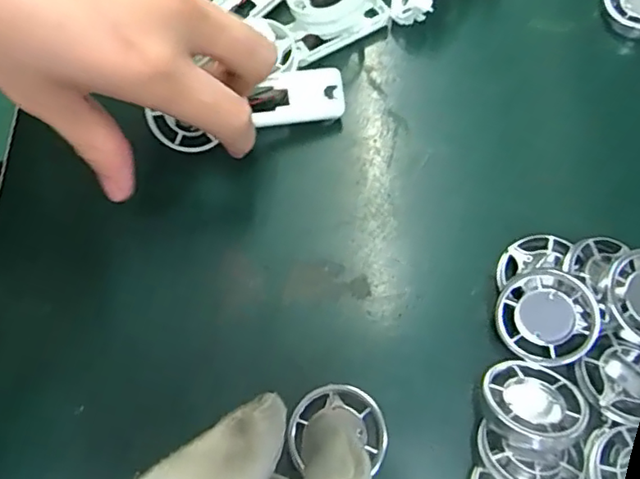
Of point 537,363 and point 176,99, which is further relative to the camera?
point 537,363

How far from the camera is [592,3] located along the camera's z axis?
1.051 feet

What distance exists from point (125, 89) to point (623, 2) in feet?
0.860

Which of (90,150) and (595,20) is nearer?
(90,150)

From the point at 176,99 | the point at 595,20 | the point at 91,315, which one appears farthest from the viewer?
the point at 595,20

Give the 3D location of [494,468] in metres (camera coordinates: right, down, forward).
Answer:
(0.064, 0.084, 0.219)

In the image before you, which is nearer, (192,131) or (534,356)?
(534,356)

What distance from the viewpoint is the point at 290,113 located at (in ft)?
0.943

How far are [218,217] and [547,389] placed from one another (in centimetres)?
16.6

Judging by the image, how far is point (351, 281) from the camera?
10.66 inches

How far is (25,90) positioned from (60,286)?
99 millimetres

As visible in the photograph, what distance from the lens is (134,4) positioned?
0.197 m

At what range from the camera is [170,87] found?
0.698ft

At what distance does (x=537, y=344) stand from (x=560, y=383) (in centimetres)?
1.7

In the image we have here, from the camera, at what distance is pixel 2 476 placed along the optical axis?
24.7cm

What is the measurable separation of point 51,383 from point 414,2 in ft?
0.835

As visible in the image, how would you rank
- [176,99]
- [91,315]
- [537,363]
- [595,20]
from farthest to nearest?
[595,20], [91,315], [537,363], [176,99]

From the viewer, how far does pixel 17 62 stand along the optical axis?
202 mm

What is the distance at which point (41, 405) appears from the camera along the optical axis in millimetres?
259

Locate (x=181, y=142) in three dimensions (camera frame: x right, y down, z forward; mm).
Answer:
(-66, -46, 286)

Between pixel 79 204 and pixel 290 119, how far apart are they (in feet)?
0.353

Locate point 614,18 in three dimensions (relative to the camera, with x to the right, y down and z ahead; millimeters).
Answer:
(155, -116, 314)

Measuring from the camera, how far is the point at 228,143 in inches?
9.81
